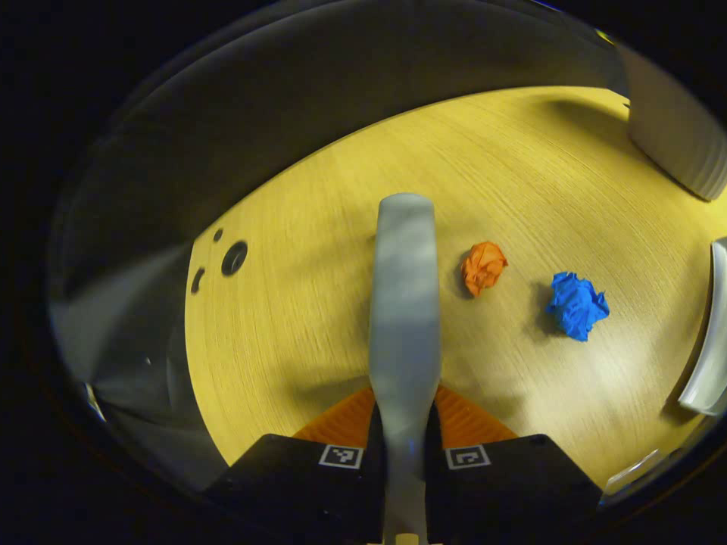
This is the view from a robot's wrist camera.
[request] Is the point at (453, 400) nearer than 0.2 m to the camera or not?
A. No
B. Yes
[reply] B
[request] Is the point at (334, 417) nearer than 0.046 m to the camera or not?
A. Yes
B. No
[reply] B
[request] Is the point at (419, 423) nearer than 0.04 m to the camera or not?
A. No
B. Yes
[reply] A
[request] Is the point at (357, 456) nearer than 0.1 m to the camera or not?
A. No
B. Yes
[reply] B
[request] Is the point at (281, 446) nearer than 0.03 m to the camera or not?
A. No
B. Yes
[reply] A
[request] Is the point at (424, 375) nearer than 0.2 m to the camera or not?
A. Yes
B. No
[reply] A
